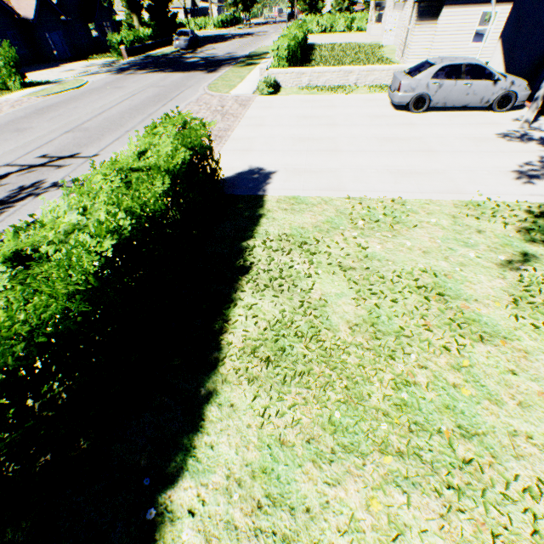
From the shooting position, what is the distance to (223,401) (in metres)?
3.32

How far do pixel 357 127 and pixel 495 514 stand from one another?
10664 millimetres

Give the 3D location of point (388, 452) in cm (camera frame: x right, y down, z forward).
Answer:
(124, 191, 288)

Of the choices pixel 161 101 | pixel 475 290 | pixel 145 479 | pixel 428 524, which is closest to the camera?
pixel 428 524

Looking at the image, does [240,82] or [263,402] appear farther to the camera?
[240,82]

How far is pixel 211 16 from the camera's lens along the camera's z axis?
55094 millimetres

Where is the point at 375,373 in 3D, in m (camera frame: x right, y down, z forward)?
(1.30, 1.28, 3.43)

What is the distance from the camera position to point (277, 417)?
314 cm

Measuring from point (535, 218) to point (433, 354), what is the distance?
14.7 ft

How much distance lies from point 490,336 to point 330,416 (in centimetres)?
259

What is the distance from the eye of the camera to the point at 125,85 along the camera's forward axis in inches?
698

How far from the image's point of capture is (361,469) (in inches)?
110

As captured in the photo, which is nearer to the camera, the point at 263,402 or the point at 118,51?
the point at 263,402

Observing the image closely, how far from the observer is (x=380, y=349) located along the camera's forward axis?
12.2ft

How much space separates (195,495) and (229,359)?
143 cm

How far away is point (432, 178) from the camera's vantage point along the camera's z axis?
701 cm

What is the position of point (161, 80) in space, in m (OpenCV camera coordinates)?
(-7.44, -12.96, 18.39)

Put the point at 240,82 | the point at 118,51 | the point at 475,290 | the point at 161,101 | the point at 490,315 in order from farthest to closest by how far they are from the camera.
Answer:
the point at 118,51 > the point at 240,82 > the point at 161,101 > the point at 475,290 > the point at 490,315

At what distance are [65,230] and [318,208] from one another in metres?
4.78

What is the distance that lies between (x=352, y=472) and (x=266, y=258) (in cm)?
337

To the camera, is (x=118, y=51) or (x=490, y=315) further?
(x=118, y=51)

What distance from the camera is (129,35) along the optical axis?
27.9 m

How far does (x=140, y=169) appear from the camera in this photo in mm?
4395
